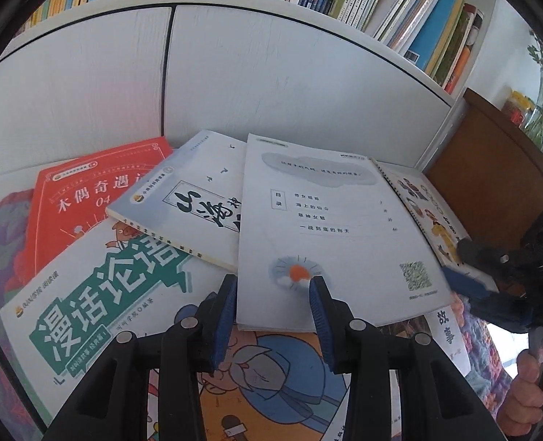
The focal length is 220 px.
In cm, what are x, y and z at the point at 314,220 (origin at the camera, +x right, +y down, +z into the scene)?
(3.4, 0.0, 17.3)

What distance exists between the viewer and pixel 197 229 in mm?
144

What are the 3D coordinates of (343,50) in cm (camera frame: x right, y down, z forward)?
(8.6, -20.6, 20.1)

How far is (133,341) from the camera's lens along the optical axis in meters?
0.061

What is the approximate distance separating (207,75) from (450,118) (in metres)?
0.463

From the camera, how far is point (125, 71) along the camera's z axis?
15.4 centimetres

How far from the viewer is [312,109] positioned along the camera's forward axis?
0.263 meters

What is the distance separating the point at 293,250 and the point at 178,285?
77 millimetres

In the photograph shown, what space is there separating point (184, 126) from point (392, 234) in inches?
9.84

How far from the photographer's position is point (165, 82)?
0.605 feet

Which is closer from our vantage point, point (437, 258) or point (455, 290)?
point (455, 290)

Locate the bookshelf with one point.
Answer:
(312,4)

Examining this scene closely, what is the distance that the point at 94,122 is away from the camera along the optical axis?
17.8cm

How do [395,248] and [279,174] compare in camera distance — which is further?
[279,174]

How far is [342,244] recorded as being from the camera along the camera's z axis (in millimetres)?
159

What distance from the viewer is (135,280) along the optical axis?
10.9 centimetres

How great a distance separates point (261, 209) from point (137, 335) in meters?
0.123

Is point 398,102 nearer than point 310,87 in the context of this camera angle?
No
